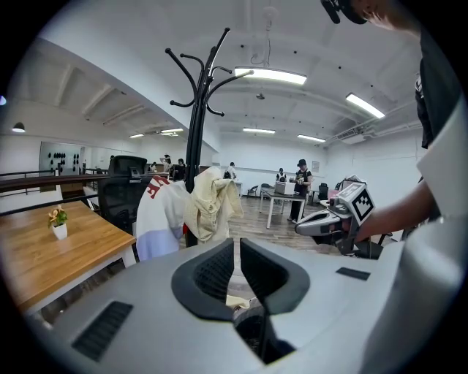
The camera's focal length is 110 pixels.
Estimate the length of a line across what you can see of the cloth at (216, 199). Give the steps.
Actual span ~ 21.0 cm
Edge pixels: (194, 233), (229, 180)
Span in the image = sqrt((229 - 194)**2 + (233 - 180)**2) = 64 px
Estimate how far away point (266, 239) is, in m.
1.83
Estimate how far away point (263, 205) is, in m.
4.14
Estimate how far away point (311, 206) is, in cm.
425.6
